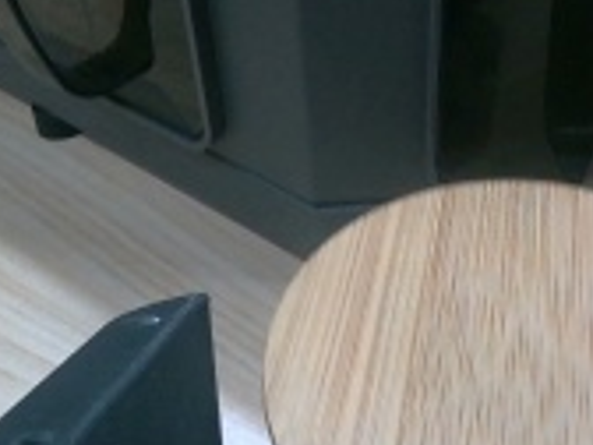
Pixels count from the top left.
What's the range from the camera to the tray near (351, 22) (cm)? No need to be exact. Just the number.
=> 18
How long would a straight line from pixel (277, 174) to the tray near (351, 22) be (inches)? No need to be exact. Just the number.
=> 2
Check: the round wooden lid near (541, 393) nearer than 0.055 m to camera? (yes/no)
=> no
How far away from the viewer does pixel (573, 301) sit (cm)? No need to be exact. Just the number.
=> 10
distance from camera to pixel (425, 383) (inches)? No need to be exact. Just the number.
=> 3
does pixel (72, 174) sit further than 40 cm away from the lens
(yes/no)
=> no
